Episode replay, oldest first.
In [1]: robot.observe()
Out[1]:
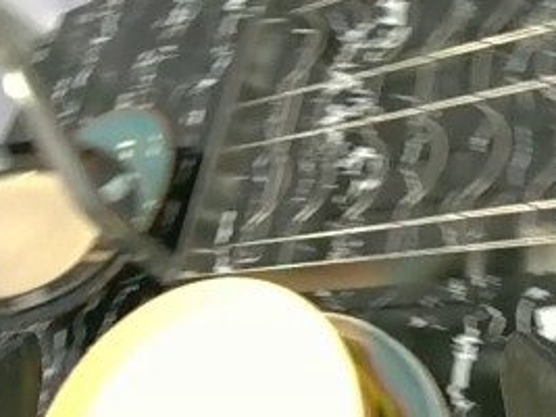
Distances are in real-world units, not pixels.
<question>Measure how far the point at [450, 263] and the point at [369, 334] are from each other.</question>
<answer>0.07 m</answer>
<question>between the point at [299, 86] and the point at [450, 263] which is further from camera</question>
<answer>the point at [299, 86]</answer>
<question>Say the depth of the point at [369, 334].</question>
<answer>0.46 m</answer>
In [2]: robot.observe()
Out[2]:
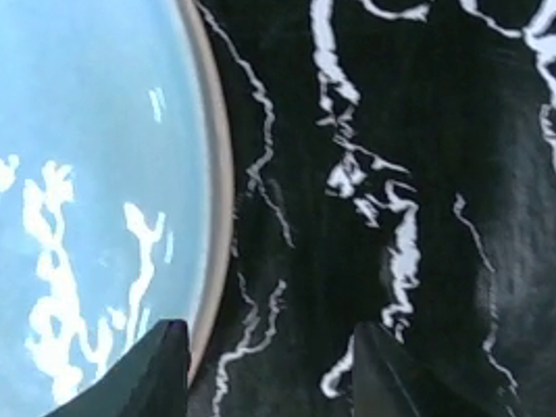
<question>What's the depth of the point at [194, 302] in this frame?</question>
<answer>0.17 m</answer>
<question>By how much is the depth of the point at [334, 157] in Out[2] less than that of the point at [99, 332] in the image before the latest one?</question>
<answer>0.46 m</answer>
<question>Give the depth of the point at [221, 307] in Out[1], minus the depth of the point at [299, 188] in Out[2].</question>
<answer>0.24 m</answer>
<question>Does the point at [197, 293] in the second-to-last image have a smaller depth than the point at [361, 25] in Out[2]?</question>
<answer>no</answer>
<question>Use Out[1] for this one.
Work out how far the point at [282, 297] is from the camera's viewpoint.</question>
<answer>0.41 m</answer>
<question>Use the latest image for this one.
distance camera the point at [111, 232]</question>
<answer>0.18 m</answer>
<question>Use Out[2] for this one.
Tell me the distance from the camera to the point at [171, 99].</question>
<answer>0.17 m</answer>
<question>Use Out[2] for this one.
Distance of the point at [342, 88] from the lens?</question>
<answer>0.19 m</answer>
